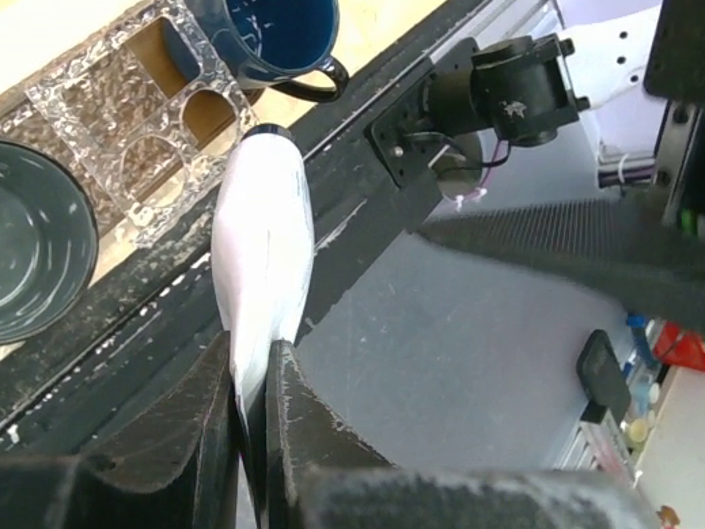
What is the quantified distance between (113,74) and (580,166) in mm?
644

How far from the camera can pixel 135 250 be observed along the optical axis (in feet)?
1.30

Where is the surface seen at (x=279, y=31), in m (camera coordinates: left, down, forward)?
(0.052, -0.163, 0.403)

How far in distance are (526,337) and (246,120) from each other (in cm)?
49.6

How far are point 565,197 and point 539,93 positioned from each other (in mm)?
332

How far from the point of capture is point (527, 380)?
71.8 centimetres

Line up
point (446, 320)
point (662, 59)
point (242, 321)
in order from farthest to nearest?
1. point (446, 320)
2. point (662, 59)
3. point (242, 321)

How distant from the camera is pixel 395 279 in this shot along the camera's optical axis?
565 mm

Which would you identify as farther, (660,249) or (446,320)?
(446,320)

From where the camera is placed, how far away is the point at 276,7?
1.305ft

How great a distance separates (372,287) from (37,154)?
0.34 m

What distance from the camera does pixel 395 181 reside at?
22.23 inches

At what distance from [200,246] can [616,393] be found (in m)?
0.64

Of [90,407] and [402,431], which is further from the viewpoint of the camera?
[402,431]

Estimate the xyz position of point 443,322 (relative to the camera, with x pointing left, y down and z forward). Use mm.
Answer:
(-90, 59, 614)

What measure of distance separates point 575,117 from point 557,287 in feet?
1.07

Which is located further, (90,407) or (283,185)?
(90,407)

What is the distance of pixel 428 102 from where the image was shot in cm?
57.8

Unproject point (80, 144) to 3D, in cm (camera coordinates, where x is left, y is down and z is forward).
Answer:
(13.1, -5.8, 26.8)

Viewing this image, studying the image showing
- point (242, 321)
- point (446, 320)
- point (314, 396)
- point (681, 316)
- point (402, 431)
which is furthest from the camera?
point (446, 320)

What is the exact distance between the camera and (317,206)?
19.85 inches

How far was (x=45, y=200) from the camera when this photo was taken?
0.28 m

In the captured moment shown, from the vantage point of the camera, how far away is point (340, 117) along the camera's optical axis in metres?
0.53
